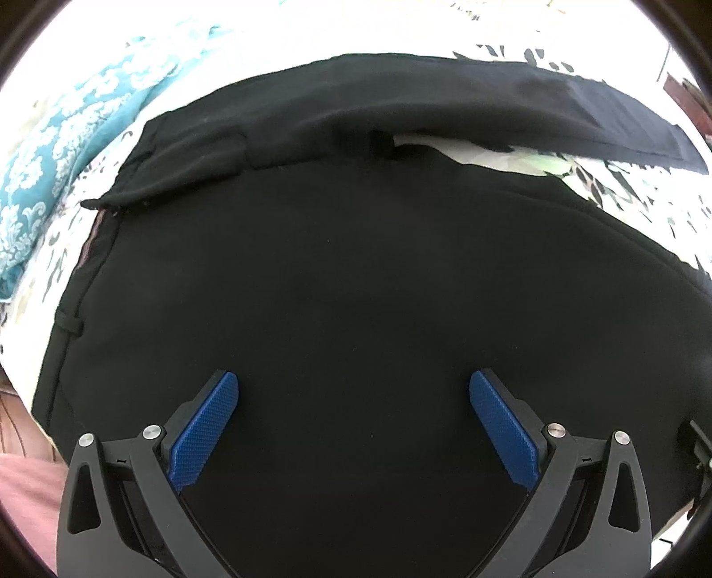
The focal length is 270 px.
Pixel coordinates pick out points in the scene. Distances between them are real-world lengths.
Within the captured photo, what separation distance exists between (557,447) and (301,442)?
8.5cm

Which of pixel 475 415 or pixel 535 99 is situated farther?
pixel 535 99

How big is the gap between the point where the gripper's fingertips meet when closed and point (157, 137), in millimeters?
265

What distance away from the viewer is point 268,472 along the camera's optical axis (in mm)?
84

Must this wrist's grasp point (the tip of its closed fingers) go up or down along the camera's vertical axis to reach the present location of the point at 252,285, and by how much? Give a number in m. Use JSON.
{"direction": "up", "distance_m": 0.038}

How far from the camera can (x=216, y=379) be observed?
8.9cm

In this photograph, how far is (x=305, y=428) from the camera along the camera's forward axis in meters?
0.089

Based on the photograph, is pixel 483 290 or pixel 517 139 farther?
pixel 517 139

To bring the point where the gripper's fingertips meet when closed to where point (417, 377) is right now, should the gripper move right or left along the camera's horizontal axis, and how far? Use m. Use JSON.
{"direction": "right", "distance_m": 0.024}

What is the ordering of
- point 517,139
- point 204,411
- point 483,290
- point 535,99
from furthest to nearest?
1. point 535,99
2. point 517,139
3. point 483,290
4. point 204,411

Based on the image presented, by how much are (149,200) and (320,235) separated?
0.131 metres

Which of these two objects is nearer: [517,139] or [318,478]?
[318,478]

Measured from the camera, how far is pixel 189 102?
8.32 inches

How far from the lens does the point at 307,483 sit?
0.082 m

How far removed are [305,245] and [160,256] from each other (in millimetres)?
87

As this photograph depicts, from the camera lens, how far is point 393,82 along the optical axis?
17.5 centimetres

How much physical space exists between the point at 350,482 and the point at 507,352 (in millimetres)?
76

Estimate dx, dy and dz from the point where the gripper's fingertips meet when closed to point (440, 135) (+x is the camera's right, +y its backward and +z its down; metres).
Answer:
(0.052, -0.003, -0.127)

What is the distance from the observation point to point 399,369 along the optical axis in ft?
0.308

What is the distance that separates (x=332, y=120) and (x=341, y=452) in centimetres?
14.3

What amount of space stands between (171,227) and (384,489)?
0.535ft

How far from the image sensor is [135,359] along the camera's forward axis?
0.104 metres

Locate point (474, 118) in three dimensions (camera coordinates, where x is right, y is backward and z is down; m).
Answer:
(0.069, -0.119, -0.099)

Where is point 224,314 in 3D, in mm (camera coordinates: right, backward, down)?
(-54, -106, 9)

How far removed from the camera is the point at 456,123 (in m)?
0.118

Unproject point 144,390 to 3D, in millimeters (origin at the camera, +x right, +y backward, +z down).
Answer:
(-101, -98, 47)

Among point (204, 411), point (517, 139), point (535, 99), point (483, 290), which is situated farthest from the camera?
point (535, 99)
